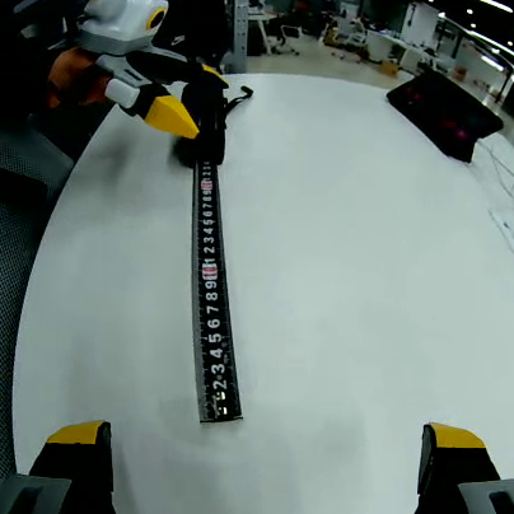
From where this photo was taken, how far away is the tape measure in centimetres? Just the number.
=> 14.7
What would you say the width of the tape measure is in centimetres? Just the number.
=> 2.3
